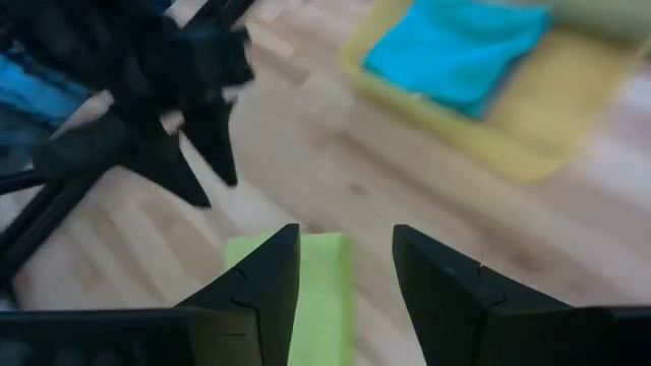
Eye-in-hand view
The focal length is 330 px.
To come in line with the gripper, the teal towel at column 446, row 54 has to travel across the image to the left.
In the image, the sideways direction away from the lime green towel at column 321, row 336 for the gripper is right.
Carrying the yellow bin at column 559, row 90 to the lime green towel at column 321, row 336 means a horizontal move to the left in the frame.
Vertical direction of the lime green towel at column 321, row 336 from the teal towel at column 446, row 54 in the frame: down
Toward the lime green towel at column 321, row 336, the yellow bin at column 559, row 90 must move in the image in this vertical direction: down.
